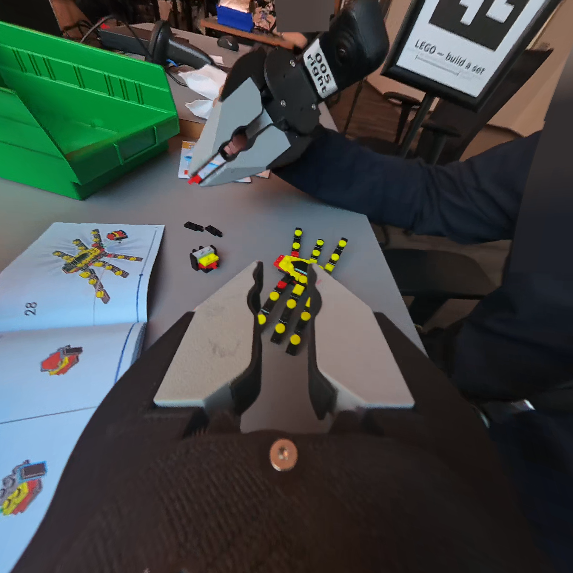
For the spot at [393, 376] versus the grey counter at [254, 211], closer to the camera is the spot at [393, 376].
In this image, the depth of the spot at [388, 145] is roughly 142.6 centimetres.
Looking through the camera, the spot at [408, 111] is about 146.0 centimetres away.
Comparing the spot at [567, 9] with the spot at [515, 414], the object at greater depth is the spot at [567, 9].
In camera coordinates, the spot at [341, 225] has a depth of 33.9 centimetres.
